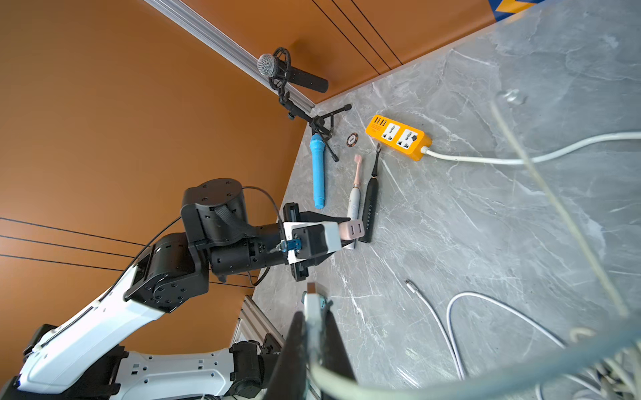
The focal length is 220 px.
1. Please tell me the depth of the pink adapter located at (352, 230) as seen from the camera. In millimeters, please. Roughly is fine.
346
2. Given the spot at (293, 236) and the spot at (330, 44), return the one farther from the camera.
spot at (330, 44)
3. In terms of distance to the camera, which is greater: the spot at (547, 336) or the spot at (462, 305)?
spot at (462, 305)
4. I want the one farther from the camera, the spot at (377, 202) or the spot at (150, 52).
spot at (150, 52)
